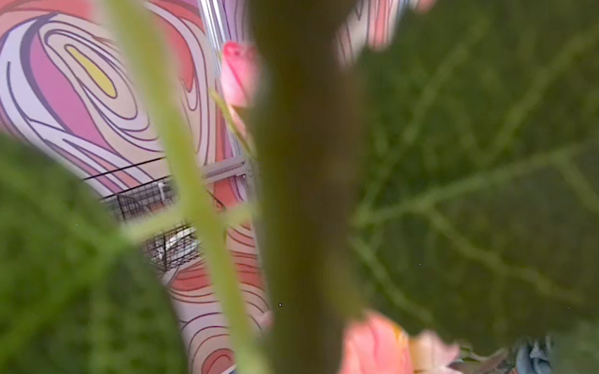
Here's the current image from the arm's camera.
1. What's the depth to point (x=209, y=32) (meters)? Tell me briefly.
The distance from the camera to point (x=209, y=32) is 1.015 meters.
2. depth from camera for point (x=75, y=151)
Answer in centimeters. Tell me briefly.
Looking through the camera, point (x=75, y=151) is about 82.9 centimeters away.
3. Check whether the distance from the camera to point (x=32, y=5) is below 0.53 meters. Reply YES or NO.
NO
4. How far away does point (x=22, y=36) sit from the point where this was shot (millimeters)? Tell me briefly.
The distance between the lens and point (x=22, y=36) is 787 millimeters.
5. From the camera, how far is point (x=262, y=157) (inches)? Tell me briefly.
Relative to the camera, point (x=262, y=157) sits at a depth of 2.5 inches.
